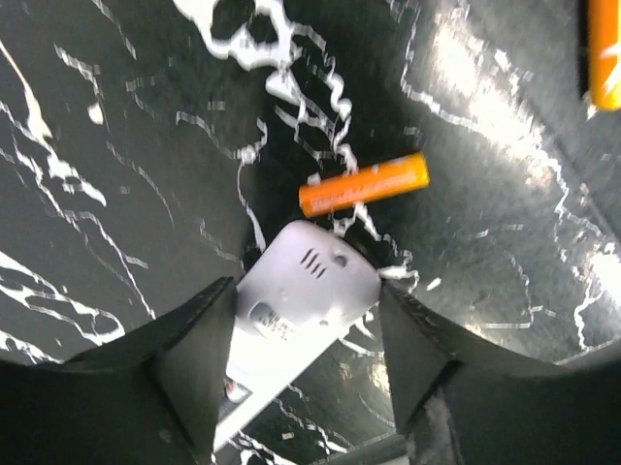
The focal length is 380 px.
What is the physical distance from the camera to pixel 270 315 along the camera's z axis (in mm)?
133

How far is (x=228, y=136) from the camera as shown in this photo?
0.13m

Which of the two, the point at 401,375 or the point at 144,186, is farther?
the point at 144,186

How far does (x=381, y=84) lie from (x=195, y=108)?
63 millimetres

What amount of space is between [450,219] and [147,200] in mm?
116

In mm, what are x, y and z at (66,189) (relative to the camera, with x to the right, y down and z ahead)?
(-101, -19, 154)

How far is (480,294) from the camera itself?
147 millimetres

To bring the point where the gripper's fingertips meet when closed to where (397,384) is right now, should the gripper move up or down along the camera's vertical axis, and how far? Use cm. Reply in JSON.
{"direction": "down", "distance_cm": 2.4}

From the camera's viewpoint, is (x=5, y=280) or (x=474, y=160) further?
(x=5, y=280)

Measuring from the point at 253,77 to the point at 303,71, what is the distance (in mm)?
16

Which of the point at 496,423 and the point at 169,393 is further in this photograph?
the point at 169,393

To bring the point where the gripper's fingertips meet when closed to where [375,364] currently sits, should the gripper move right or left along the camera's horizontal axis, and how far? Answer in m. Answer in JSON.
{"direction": "right", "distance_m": 0.031}

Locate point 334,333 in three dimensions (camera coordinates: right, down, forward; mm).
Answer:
(8, 35, 135)

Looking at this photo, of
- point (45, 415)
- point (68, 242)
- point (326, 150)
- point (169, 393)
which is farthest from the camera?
point (68, 242)

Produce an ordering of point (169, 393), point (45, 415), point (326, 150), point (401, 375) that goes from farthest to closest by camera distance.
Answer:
point (326, 150), point (401, 375), point (169, 393), point (45, 415)

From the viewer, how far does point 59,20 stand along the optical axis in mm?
123

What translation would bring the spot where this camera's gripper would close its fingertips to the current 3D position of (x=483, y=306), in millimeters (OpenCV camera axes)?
(70, 9, 0)

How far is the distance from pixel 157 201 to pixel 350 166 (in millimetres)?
78

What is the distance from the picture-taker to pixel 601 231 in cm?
12.8

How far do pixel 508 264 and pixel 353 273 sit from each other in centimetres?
5.9

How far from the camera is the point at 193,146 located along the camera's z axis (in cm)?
13.7

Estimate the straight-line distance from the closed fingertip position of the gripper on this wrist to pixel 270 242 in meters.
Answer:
0.02

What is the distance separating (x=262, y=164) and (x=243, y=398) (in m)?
0.10

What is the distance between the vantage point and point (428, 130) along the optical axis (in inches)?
4.80

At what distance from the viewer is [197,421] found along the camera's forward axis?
3.70 inches

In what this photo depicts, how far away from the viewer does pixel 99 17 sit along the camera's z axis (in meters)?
0.12

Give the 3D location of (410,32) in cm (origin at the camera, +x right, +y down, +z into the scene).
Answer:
(2.9, -6.0, 11.0)
